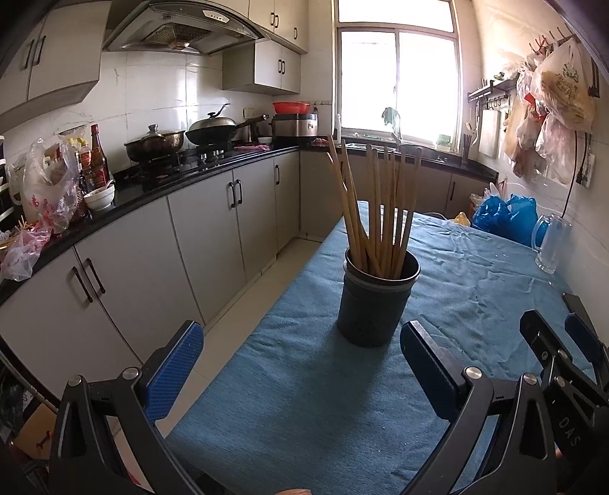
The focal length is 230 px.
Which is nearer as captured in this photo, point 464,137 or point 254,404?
point 254,404

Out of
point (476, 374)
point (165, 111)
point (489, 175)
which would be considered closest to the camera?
point (476, 374)

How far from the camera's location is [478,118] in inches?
46.60

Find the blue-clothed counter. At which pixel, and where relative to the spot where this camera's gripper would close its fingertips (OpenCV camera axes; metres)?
[305,400], offset (0.003, 0.107, 0.067)

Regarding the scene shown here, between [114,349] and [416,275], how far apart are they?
0.91 metres

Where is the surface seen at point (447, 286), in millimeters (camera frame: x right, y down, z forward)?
(251, 54, 347)

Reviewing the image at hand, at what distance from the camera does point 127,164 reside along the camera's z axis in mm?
919

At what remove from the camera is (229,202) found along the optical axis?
3.466ft

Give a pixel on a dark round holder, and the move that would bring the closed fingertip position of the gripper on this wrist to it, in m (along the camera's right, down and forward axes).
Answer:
(375,301), offset (0.071, 0.010, 0.086)

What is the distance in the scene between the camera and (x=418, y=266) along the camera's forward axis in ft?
0.73

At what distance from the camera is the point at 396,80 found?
1.51m

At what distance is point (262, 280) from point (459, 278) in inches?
49.61

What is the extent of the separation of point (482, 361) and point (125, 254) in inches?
35.71

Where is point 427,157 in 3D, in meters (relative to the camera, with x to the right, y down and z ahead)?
(0.859, -0.673, 1.351)

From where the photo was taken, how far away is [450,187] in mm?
1276

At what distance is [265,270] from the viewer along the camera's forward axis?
1.57m

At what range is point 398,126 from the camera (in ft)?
5.07

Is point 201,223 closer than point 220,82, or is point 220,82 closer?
point 201,223

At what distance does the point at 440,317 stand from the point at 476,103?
1.91 meters
